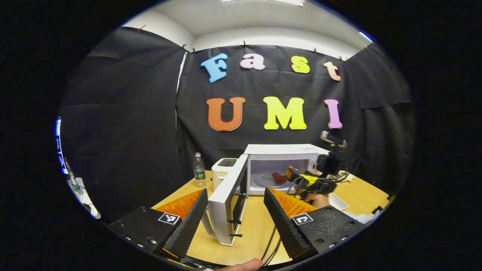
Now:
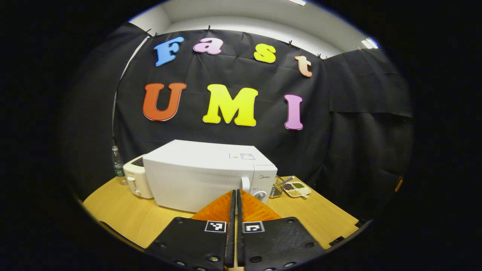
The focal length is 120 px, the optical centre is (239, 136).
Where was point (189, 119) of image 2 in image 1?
[252, 128]
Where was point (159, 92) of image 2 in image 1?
[221, 106]
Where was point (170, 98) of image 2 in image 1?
[233, 110]
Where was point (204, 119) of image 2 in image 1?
[265, 127]
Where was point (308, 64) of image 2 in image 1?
[335, 68]
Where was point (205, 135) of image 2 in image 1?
[267, 140]
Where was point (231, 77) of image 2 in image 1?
[280, 89]
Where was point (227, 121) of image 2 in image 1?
[284, 127]
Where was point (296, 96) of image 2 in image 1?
[333, 100]
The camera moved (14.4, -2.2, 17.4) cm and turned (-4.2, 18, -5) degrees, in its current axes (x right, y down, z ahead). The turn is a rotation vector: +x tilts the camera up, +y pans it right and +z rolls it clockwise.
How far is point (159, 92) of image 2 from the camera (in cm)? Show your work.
Same point in image 1: (221, 106)
Lens distortion: too large to triangulate
Depth by eye ≈ 60.4 cm
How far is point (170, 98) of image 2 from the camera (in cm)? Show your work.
Same point in image 1: (233, 110)
Lens distortion: too large to triangulate
Depth by eye ≈ 62.9 cm
